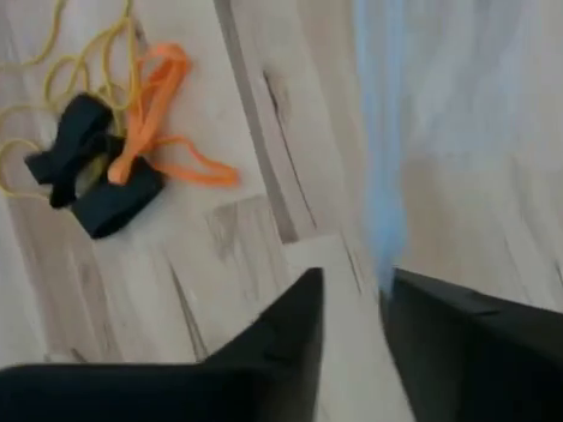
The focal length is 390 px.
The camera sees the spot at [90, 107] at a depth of 9.1 inches.
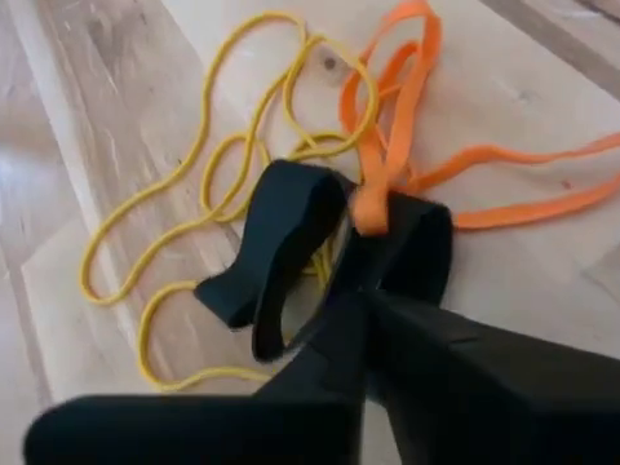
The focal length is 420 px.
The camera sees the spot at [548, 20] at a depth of 5.0 inches.
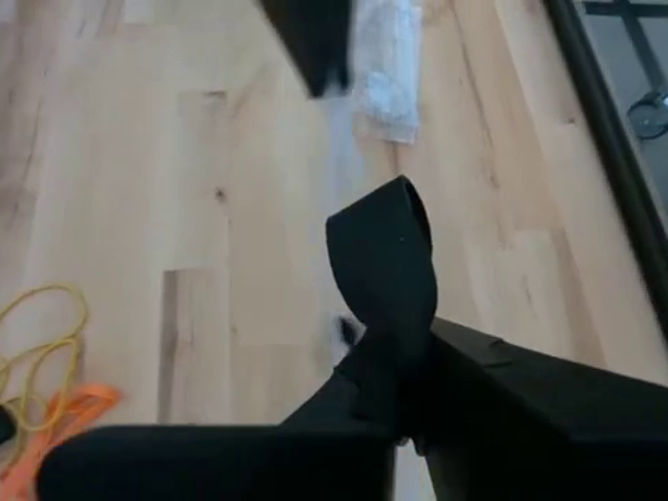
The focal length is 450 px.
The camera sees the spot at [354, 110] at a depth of 15.0 inches.
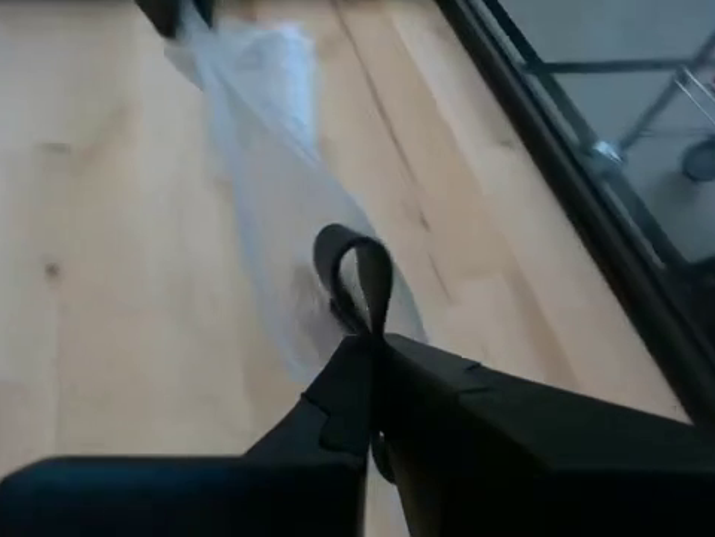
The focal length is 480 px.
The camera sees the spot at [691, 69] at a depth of 43.9 inches.
